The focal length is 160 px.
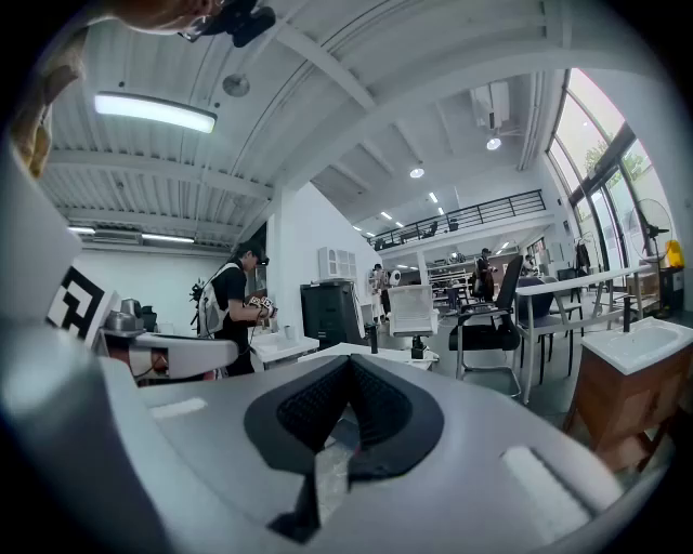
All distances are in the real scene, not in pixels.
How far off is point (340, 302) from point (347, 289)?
195mm

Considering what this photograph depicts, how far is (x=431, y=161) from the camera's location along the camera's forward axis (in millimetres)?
4708

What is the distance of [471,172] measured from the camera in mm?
4124

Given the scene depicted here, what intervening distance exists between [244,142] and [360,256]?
358.6cm

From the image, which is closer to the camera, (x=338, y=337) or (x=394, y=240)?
(x=338, y=337)

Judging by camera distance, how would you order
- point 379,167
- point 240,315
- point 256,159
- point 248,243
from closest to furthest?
point 240,315 → point 248,243 → point 256,159 → point 379,167

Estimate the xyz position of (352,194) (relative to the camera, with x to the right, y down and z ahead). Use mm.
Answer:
(112, -3469, 6618)

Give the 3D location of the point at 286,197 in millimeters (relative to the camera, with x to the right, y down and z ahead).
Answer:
(-812, -990, 1904)

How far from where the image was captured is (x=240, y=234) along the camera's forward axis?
3176 millimetres

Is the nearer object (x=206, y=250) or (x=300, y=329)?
(x=300, y=329)

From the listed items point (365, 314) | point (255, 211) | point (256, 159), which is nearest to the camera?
point (256, 159)

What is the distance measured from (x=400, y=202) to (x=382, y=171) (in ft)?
4.530

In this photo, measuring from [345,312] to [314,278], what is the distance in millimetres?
1496

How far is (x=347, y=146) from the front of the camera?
137.2 cm

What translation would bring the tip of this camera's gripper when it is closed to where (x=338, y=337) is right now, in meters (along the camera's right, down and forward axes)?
(-0.117, 0.621, 1.589)

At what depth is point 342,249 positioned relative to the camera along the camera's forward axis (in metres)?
3.931

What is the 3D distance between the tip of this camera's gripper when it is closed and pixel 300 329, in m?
1.886

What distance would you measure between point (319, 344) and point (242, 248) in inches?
50.20

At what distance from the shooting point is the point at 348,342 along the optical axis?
1.687m

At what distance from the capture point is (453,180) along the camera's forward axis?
4578 millimetres

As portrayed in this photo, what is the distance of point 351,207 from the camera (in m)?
7.149

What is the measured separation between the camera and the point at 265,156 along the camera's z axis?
5.244 feet

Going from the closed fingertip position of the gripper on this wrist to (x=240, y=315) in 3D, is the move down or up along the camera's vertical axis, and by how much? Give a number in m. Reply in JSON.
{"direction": "down", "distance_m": 0.223}

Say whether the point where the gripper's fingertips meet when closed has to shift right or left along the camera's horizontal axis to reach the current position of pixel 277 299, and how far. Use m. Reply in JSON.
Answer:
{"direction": "left", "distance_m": 0.829}

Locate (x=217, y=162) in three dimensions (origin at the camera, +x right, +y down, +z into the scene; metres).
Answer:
(-1.735, -1.465, 1.532)

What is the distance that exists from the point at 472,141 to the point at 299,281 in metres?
6.219

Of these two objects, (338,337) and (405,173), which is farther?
(405,173)
